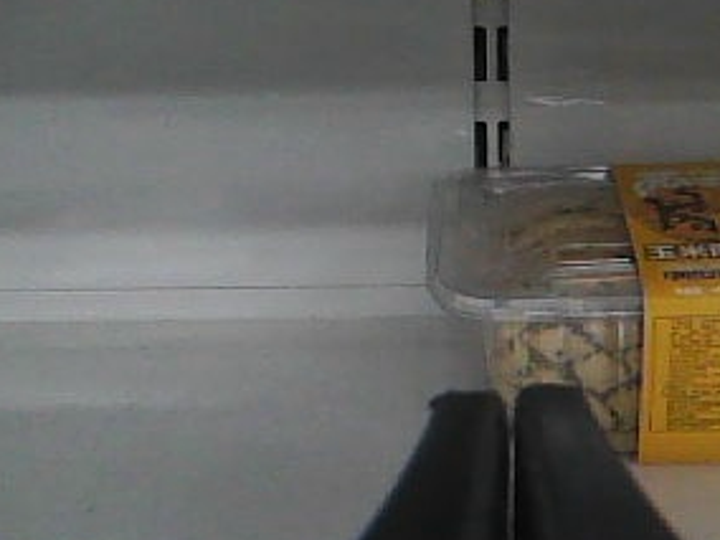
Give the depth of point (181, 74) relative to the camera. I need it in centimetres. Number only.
64.3

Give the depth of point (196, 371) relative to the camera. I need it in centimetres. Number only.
64.4

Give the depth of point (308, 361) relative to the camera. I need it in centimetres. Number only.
64.7

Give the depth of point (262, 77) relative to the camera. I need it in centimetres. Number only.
63.8

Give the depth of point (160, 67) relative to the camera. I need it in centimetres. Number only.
64.3

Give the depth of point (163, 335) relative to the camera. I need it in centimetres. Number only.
68.3

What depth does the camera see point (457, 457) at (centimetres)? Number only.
10.1

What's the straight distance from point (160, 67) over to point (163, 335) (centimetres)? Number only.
14.3

